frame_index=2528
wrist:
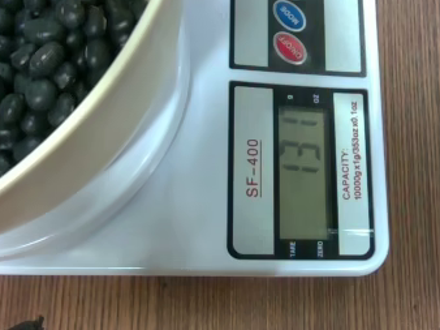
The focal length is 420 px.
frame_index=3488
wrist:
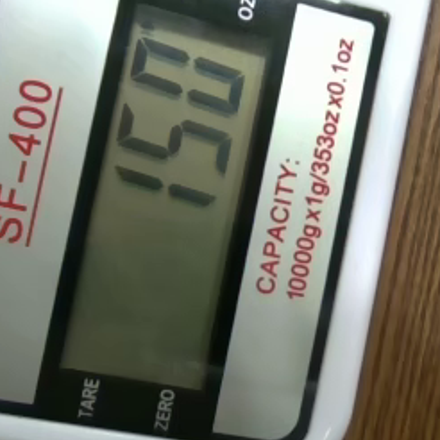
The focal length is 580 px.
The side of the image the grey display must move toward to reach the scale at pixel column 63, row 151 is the left.
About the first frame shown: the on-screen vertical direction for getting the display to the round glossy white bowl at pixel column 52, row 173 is down
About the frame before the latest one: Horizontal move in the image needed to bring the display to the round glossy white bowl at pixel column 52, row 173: left.
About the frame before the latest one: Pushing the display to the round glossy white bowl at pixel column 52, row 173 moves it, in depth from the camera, closer
